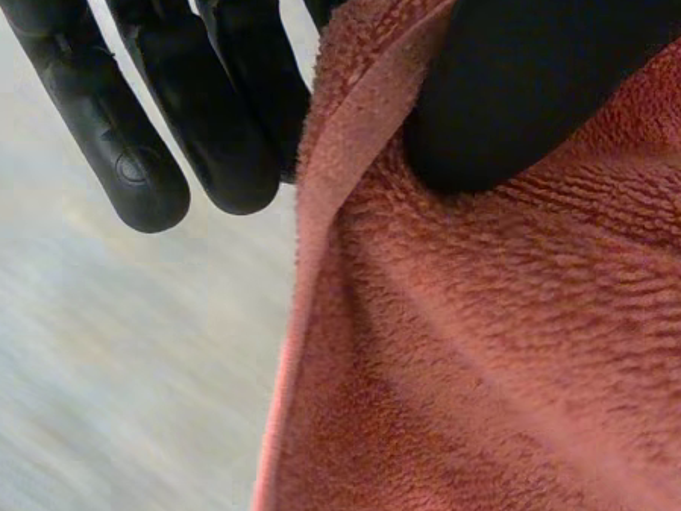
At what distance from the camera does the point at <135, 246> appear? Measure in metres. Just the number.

0.53

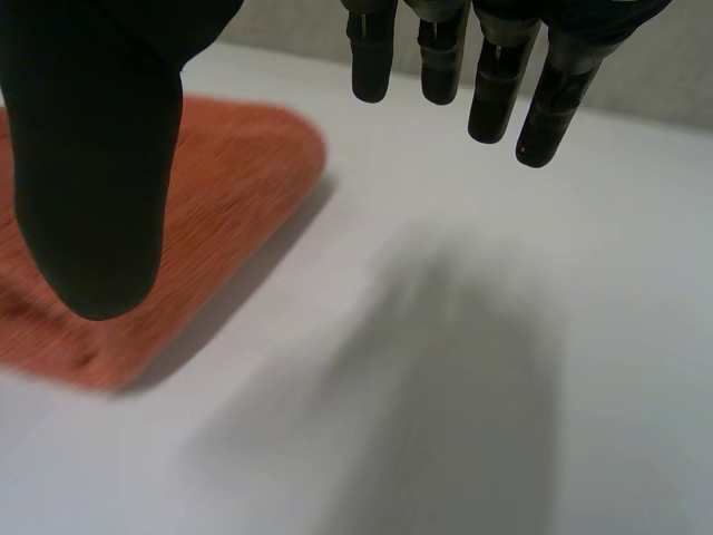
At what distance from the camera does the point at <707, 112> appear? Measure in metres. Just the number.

0.53

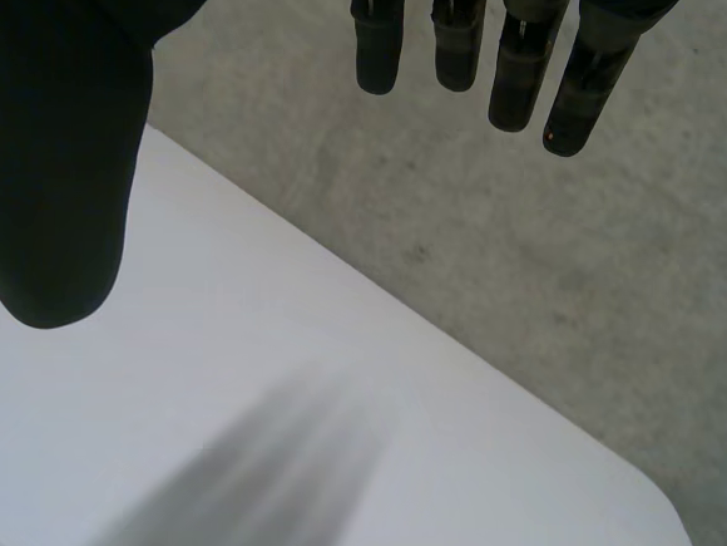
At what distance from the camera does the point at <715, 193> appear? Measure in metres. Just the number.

0.57

